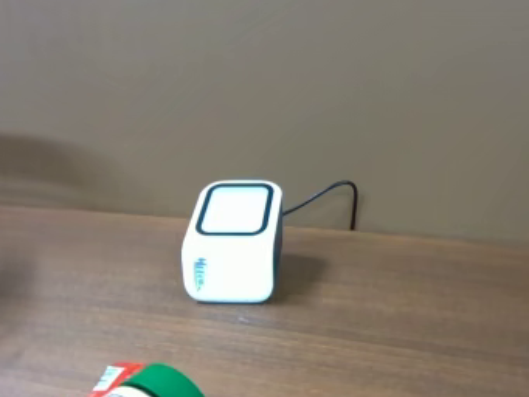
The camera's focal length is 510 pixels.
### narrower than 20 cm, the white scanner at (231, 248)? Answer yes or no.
Yes.

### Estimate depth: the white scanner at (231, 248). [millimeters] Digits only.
476

